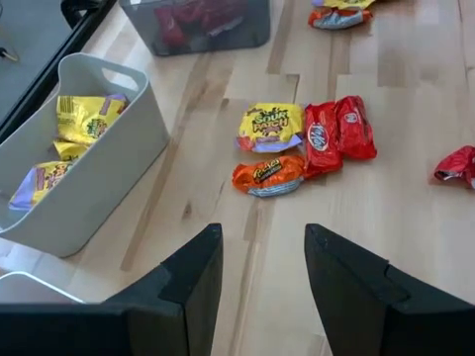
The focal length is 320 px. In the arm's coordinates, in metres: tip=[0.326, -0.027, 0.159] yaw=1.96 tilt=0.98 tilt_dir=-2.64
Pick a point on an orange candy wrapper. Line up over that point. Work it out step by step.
Orange candy wrapper: at (270, 178)
Where the gripper would land: (284, 330)
Offset right in the image ≈ -0.002 m
Offset up in the image ≈ 0.127 m
Image right, in the arm's axes = (cos(yaw), sin(yaw)) = (cos(1.96), sin(1.96)) = (-0.379, 0.925)
Image up, in the arm's axes = (-sin(yaw), cos(yaw)) = (-0.925, -0.379)
Move = offset right × image right + offset up × image up = -0.002 × (-0.379, 0.925) + 0.127 × (-0.925, -0.379) = (-0.117, -0.050) m
Goal = tip + move = (0.326, -0.027) + (-0.117, -0.050) = (0.209, -0.077) m
Length of the move = √((-0.117)² + (-0.050)²) = 0.127 m
Lined up before moving (within 0.02 m)? 0.127 ≥ 0.02, so no
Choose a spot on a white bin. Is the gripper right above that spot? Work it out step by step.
White bin: at (55, 227)
Where the gripper would land: (284, 330)
Offset right in the image ≈ -0.189 m
Offset up in the image ≈ 0.079 m
Image right, in the arm's axes = (cos(yaw), sin(yaw)) = (cos(1.96), sin(1.96)) = (-0.379, 0.925)
Image up, in the arm's axes = (-sin(yaw), cos(yaw)) = (-0.925, -0.379)
Move = offset right × image right + offset up × image up = -0.189 × (-0.379, 0.925) + 0.079 × (-0.925, -0.379) = (-0.001, -0.205) m
Goal = tip + move = (0.326, -0.027) + (-0.001, -0.205) = (0.325, -0.232) m
Length of the move = √((-0.001)² + (-0.205)²) = 0.205 m
Lined up (within 0.02 m)? 0.205 ≥ 0.02, so no
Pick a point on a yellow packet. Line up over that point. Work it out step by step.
Yellow packet: at (270, 128)
Where the gripper would land: (284, 330)
Offset right in the image ≈ 0.002 m
Offset up in the image ≈ 0.192 m
Image right, in the arm's axes = (cos(yaw), sin(yaw)) = (cos(1.96), sin(1.96)) = (-0.379, 0.925)
Image up, in the arm's axes = (-sin(yaw), cos(yaw)) = (-0.925, -0.379)
Move = offset right × image right + offset up × image up = 0.002 × (-0.379, 0.925) + 0.192 × (-0.925, -0.379) = (-0.178, -0.071) m
Goal = tip + move = (0.326, -0.027) + (-0.178, -0.071) = (0.148, -0.098) m
Length of the move = √((-0.178)² + (-0.071)²) = 0.192 m
Lined up before moving (within 0.02 m)? 0.192 ≥ 0.02, so no
